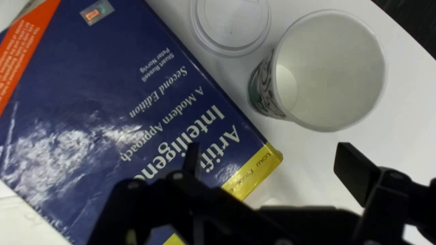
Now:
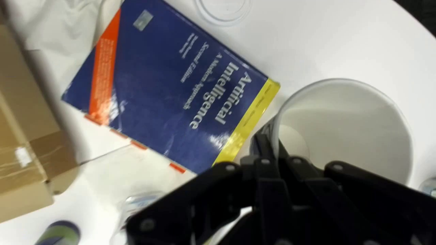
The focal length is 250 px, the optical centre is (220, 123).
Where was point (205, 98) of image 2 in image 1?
[160, 150]
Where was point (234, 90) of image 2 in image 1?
[209, 149]
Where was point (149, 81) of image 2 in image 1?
[76, 102]
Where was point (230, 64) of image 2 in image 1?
[213, 107]
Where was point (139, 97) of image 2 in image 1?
[51, 123]
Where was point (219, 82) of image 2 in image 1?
[189, 131]
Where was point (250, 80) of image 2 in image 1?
[237, 139]
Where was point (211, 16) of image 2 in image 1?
[206, 41]
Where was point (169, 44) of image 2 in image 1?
[127, 56]
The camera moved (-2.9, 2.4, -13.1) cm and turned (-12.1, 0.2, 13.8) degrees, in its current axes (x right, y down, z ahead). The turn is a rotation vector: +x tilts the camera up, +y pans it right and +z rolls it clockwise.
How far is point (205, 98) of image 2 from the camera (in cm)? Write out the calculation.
In image 1: (160, 150)
Lens distortion: small
With the camera's turn undone = (160, 150) rotated by (12.1, -0.2, -13.8) degrees = (161, 111)
Shift in x = 161 − 205 = -44 px
Pixels from centre = 161 − 220 = -59 px
Depth = (focal length × move right − pixels from centre × move ahead) / shift = (250 × (-2.9) − (-59) × (-13.1)) / (-44) = (-725 − 772.9) / (-44) = -1497.9 / (-44) = 34.0 cm
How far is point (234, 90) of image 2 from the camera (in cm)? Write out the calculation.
In image 1: (209, 149)
Lens distortion: small
With the camera's turn undone = (209, 149) rotated by (12.1, -0.2, -13.8) degrees = (208, 99)
Shift in x = 208 − 234 = -26 px
Pixels from centre = 208 − 220 = -12 px
Depth = (focal length × move right − pixels from centre × move ahead) / shift = (250 × (-2.9) − (-12) × (-13.1)) / (-26) = (-725 − 157.2) / (-26) = -882.2 / (-26) = 33.9 cm
